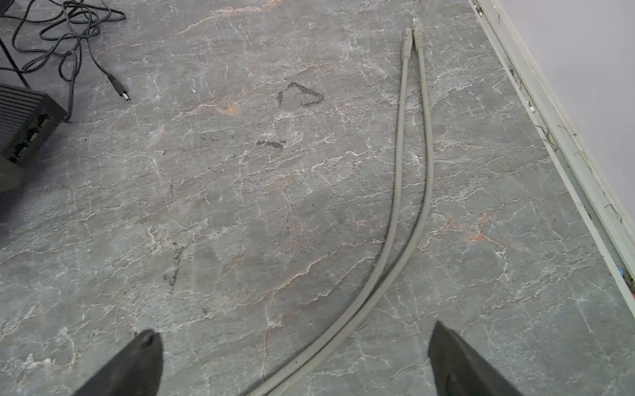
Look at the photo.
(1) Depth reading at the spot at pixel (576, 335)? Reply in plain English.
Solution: I'd estimate 10.1 inches.
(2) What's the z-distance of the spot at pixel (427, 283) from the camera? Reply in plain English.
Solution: Estimated at 10.4 inches.
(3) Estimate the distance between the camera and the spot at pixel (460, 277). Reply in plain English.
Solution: Looks like 10.5 inches.
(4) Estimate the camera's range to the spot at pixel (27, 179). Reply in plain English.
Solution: Roughly 10.8 inches from the viewpoint.
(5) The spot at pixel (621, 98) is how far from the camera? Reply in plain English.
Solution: That's 12.8 inches.
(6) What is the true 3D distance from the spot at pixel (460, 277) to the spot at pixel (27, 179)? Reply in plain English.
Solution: Roughly 15.4 inches.
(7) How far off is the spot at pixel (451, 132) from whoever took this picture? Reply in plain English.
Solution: 12.6 inches from the camera.
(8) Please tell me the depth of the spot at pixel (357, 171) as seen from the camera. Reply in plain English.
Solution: Approximately 11.7 inches.
